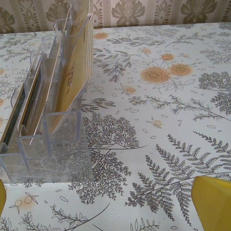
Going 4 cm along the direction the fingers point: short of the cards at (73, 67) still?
yep
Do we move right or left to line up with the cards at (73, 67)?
left
